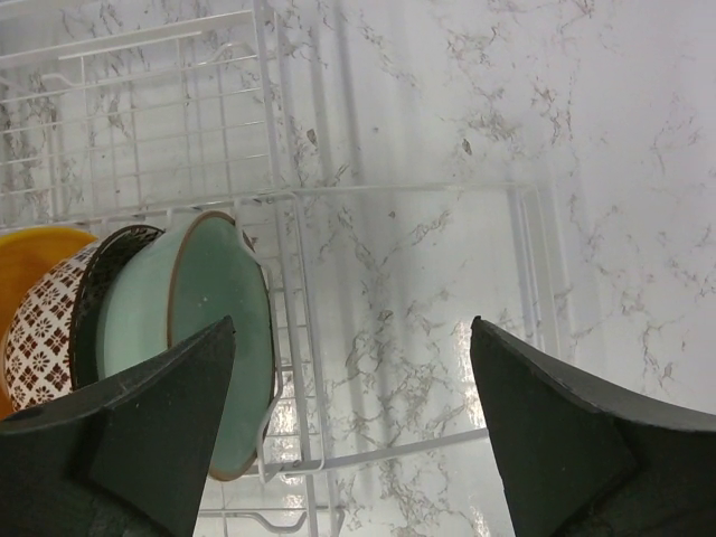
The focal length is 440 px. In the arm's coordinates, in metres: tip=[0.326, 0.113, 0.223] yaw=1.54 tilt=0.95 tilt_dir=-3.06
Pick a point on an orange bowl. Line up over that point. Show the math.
Orange bowl: pixel (30, 252)
Going straight down, the gripper lands at: (394, 314)
Error right in the picture ≈ -0.154 m
Error up in the picture ≈ 0.033 m
Picture right, in the arm's axes = (cos(yaw), sin(yaw)) = (cos(1.54), sin(1.54)) = (0.031, 1.000)
Picture up, in the arm's axes = (-sin(yaw), cos(yaw)) = (-1.000, 0.031)
Move = error right * picture right + error up * picture up = -0.154 * (0.031, 1.000) + 0.033 * (-1.000, 0.031) = (-0.038, -0.153) m
Goal = tip + move = (0.326, 0.113) + (-0.038, -0.153) = (0.288, -0.040) m
Distance to move = sqrt((-0.038)^2 + (-0.153)^2) = 0.158 m
Already lined up (within 0.02 m)? 0.158 >= 0.02, so no
